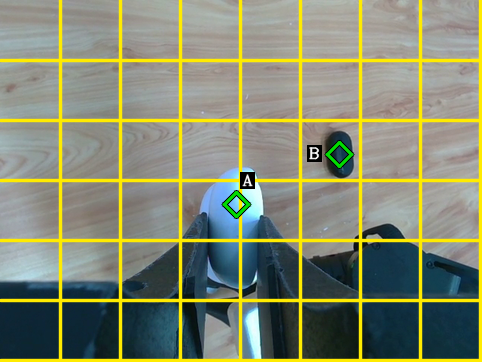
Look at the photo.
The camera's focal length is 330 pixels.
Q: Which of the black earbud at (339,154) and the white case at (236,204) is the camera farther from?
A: black earbud
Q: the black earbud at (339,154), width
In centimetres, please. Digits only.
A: 3.9
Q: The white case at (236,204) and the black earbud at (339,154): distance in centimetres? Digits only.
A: 35.5
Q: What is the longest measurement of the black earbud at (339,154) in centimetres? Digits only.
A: 6.7
